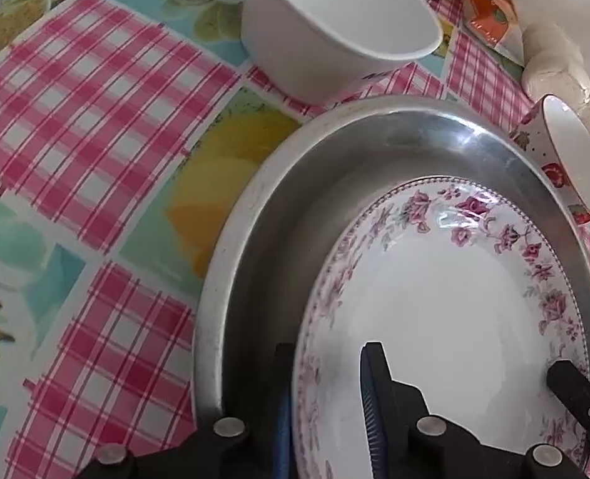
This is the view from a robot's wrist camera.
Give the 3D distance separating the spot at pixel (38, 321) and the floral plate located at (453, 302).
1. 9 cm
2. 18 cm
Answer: 2. 18 cm
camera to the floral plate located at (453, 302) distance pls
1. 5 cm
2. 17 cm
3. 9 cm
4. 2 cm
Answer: 2. 17 cm
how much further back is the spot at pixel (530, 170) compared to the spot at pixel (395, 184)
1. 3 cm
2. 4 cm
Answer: 1. 3 cm
